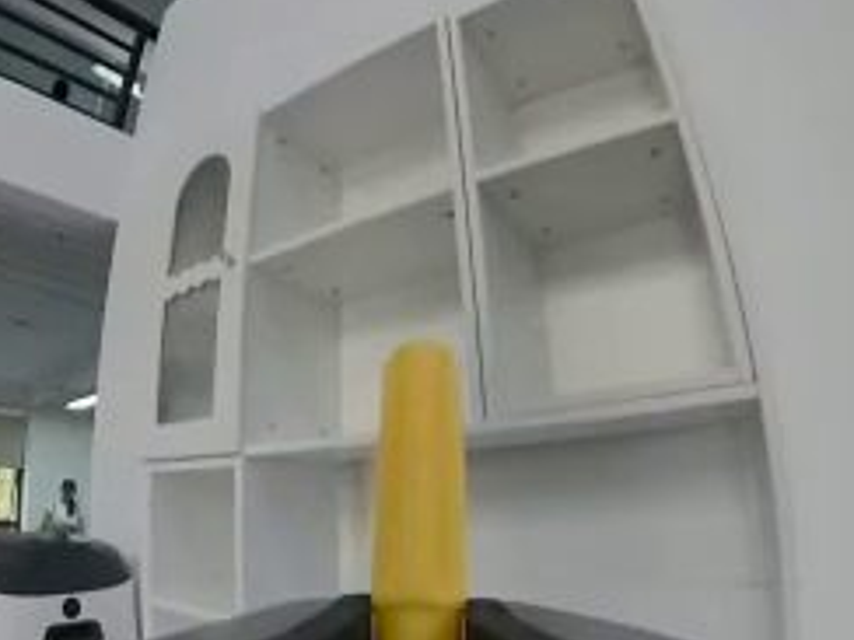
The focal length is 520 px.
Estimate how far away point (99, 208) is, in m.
2.013
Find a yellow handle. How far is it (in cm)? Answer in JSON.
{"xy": [421, 438], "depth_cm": 12.3}
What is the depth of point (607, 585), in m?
0.716
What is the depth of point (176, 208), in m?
1.008
